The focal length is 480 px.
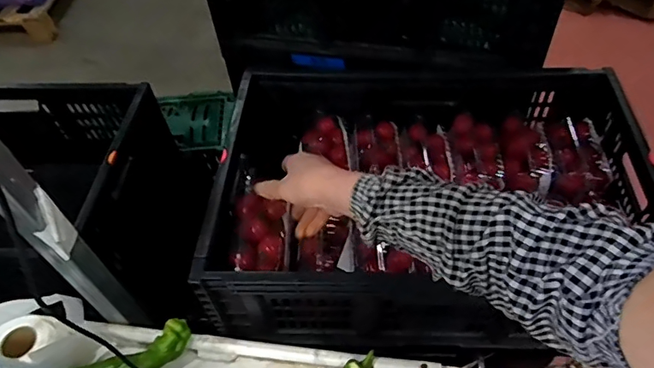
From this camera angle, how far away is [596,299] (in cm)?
29.6

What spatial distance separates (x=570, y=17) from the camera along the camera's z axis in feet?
7.730

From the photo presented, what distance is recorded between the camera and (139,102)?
0.937 m

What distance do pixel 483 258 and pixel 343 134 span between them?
44.5cm

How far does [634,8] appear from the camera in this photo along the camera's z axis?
2354 mm

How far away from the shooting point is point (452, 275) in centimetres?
40.3

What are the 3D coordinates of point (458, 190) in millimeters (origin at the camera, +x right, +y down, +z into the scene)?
(115, 6, 411)

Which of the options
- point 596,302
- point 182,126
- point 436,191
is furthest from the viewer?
point 182,126

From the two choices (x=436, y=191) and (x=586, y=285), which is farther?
(x=436, y=191)

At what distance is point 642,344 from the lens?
0.884 ft

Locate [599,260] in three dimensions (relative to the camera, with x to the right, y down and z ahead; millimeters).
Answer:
(182, 51, 307)

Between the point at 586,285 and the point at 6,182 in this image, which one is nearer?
the point at 586,285

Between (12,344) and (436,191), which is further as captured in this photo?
(12,344)

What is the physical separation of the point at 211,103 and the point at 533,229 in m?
1.075

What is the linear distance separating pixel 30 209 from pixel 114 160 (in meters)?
0.361

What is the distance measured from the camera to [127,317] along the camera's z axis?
64.9 centimetres

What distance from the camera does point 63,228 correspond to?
1.727 feet

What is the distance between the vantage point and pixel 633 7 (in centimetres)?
234.7

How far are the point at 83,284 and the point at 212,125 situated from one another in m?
0.761

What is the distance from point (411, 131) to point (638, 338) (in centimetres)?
53.6

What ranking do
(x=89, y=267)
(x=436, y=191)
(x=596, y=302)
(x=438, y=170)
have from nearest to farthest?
(x=596, y=302) < (x=436, y=191) < (x=89, y=267) < (x=438, y=170)

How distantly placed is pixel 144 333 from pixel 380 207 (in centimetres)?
39.9

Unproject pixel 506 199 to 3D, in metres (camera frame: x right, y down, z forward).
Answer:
(0.148, 0.013, 0.386)
